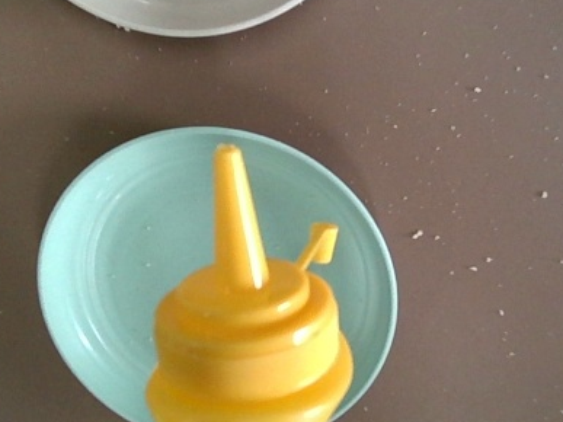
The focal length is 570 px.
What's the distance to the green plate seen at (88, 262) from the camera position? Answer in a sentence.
From where the picture was taken, the green plate seen at (88, 262) is about 0.326 metres away.
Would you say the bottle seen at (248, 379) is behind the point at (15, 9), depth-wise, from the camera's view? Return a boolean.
False
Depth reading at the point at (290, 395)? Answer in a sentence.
The camera sees the point at (290, 395) at a depth of 0.106 metres.
